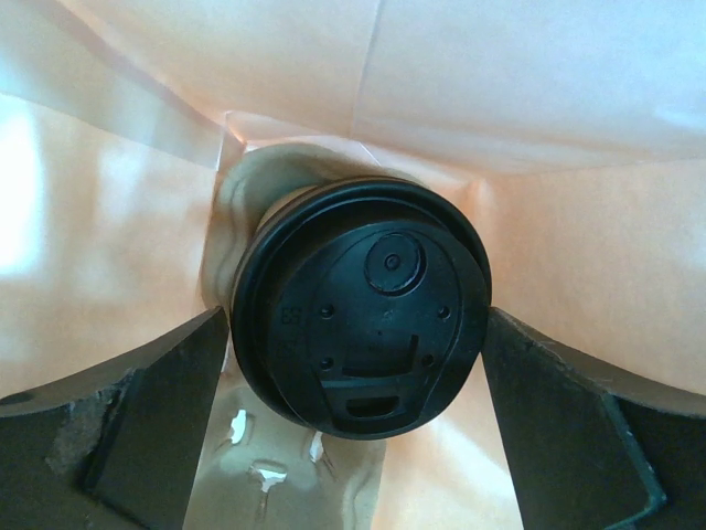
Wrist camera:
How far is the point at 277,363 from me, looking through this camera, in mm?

The point at 277,363 sits about 130 millimetres away.

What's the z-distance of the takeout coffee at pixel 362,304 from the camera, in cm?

Roughly 13.1 centimetres.

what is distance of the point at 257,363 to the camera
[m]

Estimated at 0.137 metres.

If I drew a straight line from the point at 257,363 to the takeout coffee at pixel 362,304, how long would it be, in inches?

It's about 1.5 inches.

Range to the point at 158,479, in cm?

The camera is 9.9 centimetres from the point at 158,479.

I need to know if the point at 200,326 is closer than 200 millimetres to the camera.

yes

